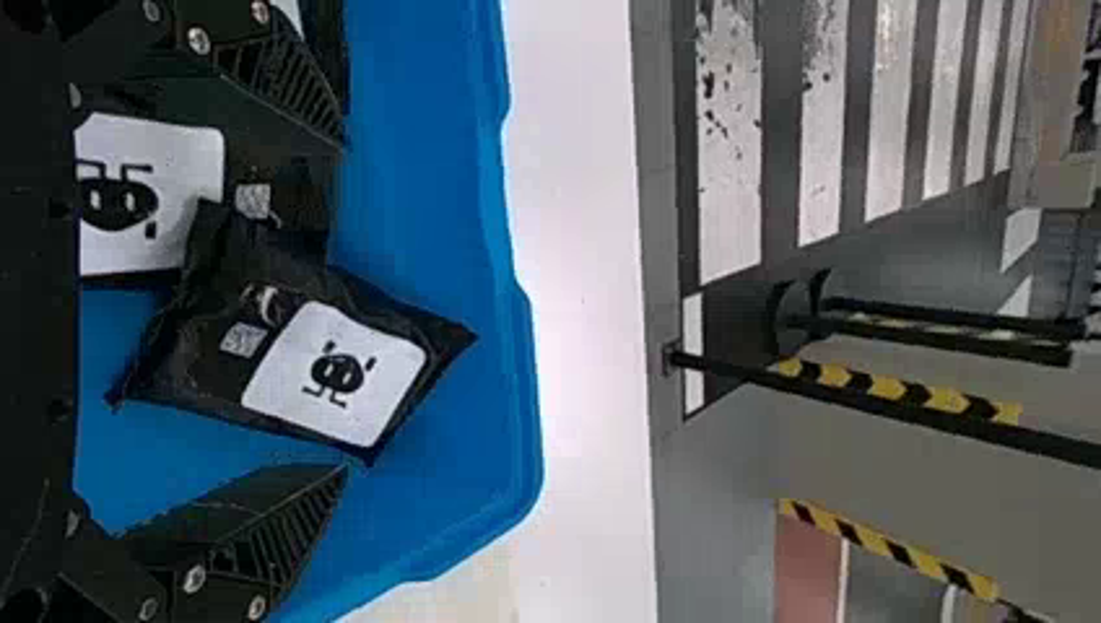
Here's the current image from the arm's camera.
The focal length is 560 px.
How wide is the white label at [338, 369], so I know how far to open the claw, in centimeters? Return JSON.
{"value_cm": 6.5}
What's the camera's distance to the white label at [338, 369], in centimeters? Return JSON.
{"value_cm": 25.8}
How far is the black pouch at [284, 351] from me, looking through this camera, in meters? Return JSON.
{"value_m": 0.241}
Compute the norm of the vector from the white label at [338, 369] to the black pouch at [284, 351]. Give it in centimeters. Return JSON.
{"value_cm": 2.6}
